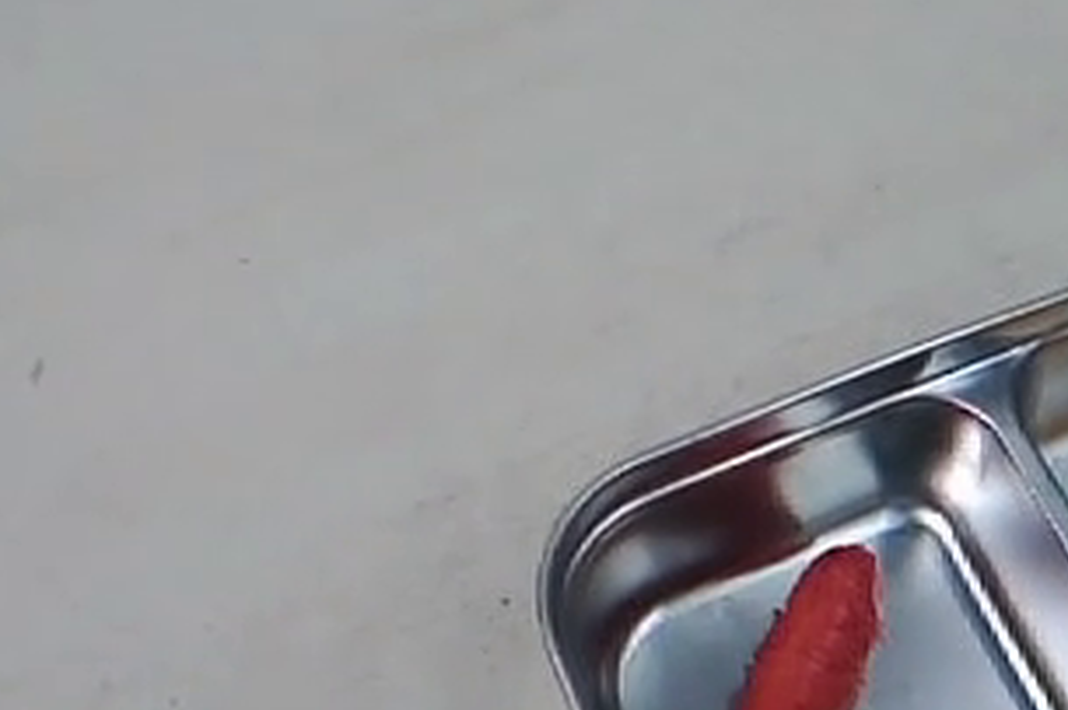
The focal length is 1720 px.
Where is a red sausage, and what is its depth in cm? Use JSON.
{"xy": [807, 676], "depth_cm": 41.9}
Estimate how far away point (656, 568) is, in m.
0.446
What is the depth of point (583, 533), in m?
0.407
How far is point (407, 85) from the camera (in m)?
0.550
